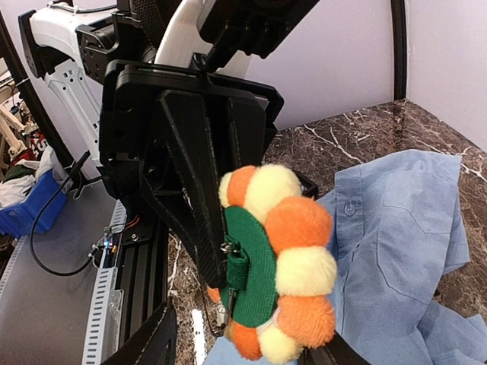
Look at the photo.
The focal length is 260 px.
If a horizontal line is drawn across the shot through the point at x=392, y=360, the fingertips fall above it.
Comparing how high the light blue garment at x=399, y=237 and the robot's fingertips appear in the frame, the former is higher.
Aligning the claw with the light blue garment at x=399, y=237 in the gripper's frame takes 14 centimeters to the right and 4 centimeters down.
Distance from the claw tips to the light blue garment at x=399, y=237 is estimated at 18 centimeters.
